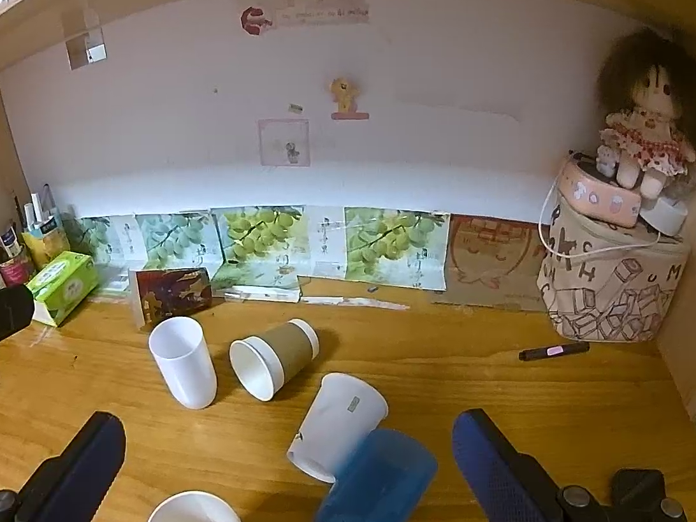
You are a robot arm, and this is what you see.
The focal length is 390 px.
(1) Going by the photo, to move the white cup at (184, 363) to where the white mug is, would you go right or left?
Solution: Right.
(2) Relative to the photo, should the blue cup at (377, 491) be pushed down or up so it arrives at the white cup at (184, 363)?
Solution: Up.
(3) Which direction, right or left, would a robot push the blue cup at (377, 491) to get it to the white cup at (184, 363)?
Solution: Left.
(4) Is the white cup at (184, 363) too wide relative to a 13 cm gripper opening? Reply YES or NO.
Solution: NO.
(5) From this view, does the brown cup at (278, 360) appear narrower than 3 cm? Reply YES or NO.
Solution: NO.
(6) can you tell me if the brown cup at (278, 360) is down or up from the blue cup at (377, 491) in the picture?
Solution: Up.
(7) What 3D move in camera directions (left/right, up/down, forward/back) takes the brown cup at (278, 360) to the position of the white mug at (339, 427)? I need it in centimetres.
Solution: Right: 5 cm, down: 5 cm, back: 8 cm.
